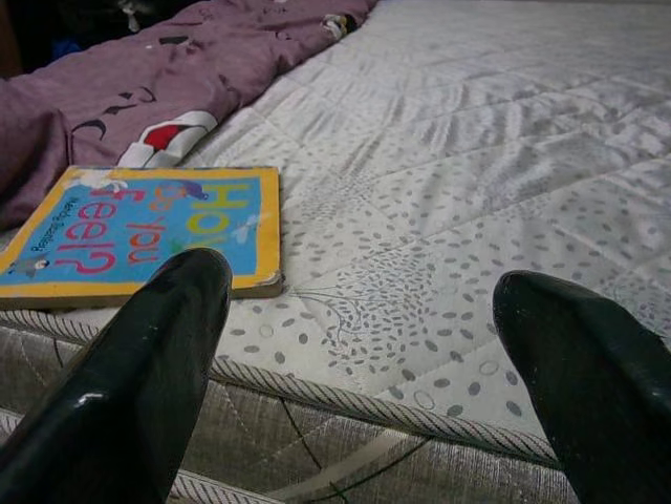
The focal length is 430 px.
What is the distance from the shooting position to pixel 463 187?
387 mm

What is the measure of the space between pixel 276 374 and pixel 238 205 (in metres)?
0.176

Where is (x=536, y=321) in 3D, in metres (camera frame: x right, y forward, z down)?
(0.039, 0.084, 0.014)

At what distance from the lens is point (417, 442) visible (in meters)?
0.204

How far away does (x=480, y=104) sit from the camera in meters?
0.557

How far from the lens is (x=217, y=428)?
23.2 cm

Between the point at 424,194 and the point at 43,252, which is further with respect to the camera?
the point at 424,194

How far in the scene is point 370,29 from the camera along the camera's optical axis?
3.124ft

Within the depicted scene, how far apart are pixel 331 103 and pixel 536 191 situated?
30.9 centimetres

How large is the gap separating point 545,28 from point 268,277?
947mm

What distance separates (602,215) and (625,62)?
523 mm

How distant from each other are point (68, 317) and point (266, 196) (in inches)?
6.93

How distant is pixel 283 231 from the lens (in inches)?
13.61

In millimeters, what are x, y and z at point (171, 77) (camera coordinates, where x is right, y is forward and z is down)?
(-239, 605, -250)

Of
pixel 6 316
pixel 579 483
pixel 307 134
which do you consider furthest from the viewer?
pixel 307 134

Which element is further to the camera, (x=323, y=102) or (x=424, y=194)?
(x=323, y=102)

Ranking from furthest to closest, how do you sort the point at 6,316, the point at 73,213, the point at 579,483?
the point at 73,213
the point at 6,316
the point at 579,483

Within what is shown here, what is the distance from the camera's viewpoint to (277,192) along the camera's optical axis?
0.379 meters

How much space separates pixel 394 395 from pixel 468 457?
1.74 inches

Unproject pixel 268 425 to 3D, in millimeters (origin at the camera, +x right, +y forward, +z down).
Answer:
(-37, 225, 92)

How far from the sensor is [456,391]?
0.221 m

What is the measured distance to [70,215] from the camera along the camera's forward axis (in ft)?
1.107

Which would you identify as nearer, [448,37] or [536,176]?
[536,176]
